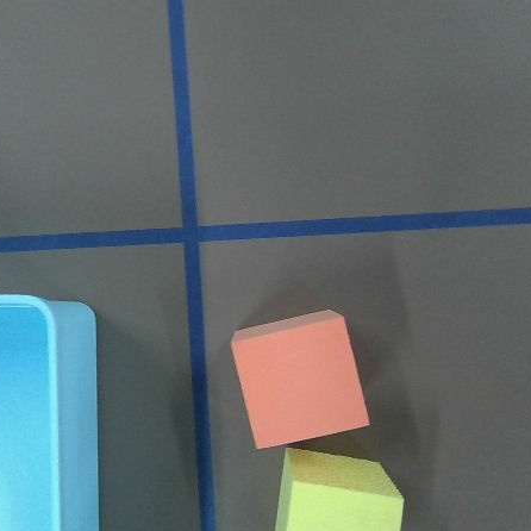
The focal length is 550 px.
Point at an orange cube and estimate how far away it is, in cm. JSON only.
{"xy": [297, 366], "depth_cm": 30.0}
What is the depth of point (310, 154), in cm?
35.2
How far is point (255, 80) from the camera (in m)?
0.353
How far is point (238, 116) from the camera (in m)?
0.355
